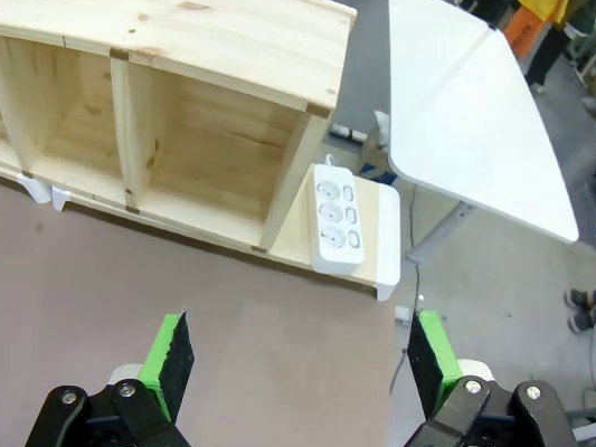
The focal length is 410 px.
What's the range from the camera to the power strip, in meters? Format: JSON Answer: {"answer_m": 0.600}
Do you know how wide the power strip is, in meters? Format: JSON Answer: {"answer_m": 0.075}
